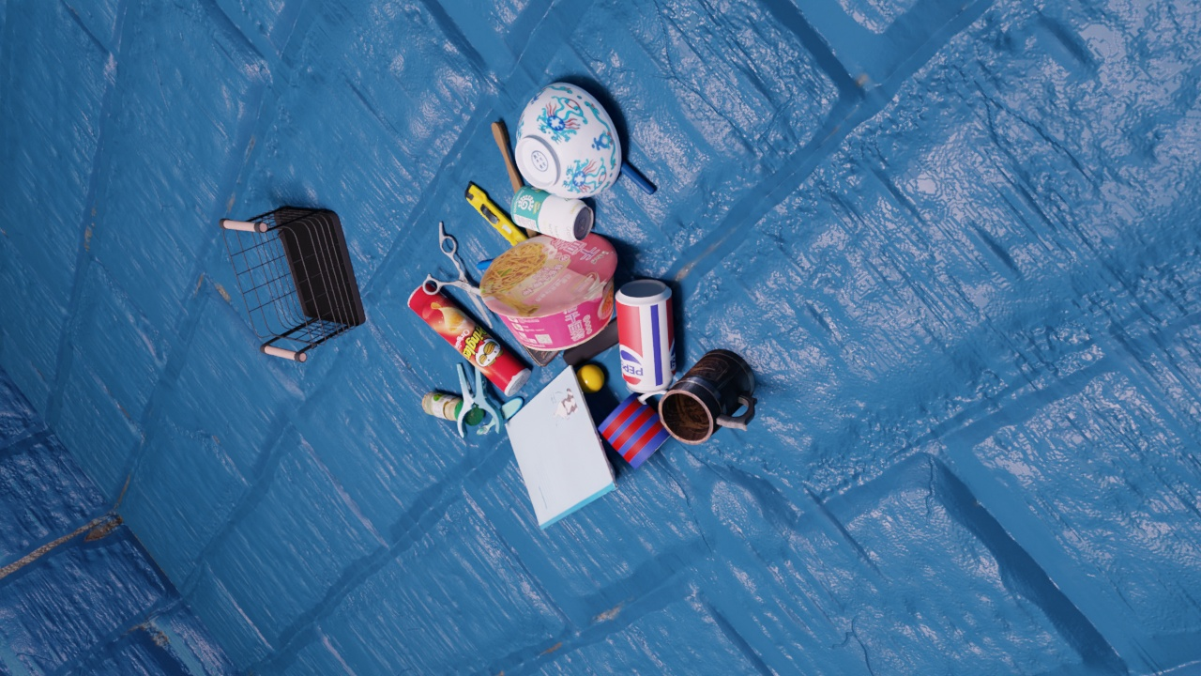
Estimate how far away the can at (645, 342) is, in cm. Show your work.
Edges: (640, 279), (648, 393)
Actual span parallel to the image plane ≈ 14.6 cm
Apparent span = √((648 - 640)² + (393 - 279)²) = 114 px
Focal length ≈ 860 px
Depth = focal length · actual span / apparent span = 860 · 14.6 / 114 = 110.1 cm
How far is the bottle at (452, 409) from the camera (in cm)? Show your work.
Edges: (421, 400), (484, 416)
Actual span parallel to the image plane ≈ 10.7 cm
Apparent span = √((484 - 421)² + (416 - 400)²) = 65 px
Depth = focal length · actual span / apparent span = 860 · 10.7 / 65 = 141.6 cm
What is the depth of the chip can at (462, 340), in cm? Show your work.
Edges: (414, 289), (522, 387)
Actual span parallel to the image plane ≈ 22.1 cm
Apparent span = √((522 - 414)² + (387 - 289)²) = 146 px
Depth = focal length · actual span / apparent span = 860 · 22.1 / 146 = 130.2 cm
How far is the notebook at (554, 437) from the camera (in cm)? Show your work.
Edges: (535, 395), (579, 509)
Actual span parallel to the image plane ≈ 17.9 cm
Apparent span = √((579 - 535)² + (509 - 395)²) = 122 px
Depth = focal length · actual span / apparent span = 860 · 17.9 / 122 = 126.2 cm
